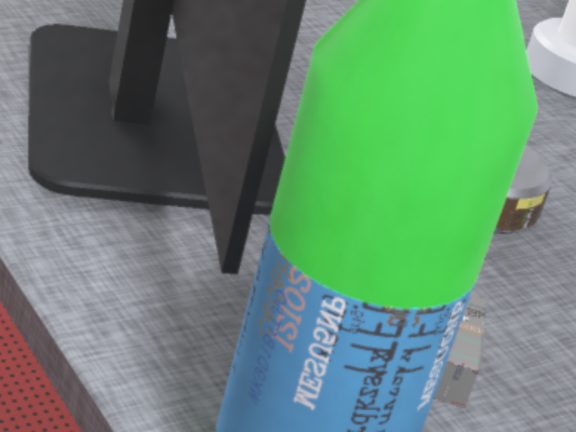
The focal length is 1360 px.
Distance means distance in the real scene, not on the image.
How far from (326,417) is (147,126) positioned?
1.253 ft

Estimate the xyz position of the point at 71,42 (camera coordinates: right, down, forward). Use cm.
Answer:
(-15.6, -12.6, 97.0)

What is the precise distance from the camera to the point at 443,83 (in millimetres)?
482

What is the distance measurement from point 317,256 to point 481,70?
0.317 feet

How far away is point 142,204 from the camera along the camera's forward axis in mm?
831

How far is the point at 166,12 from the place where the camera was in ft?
2.791

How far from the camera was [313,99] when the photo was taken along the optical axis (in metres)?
0.509

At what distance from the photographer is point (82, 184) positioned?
0.818 meters

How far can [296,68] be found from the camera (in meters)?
1.037

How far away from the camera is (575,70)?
1.085m

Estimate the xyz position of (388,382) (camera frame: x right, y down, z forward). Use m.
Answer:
(0.040, 0.066, 0.547)

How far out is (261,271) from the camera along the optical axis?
0.559 meters

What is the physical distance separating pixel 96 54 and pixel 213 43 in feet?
0.895

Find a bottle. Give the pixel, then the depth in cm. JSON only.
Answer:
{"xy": [373, 244], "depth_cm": 51.0}
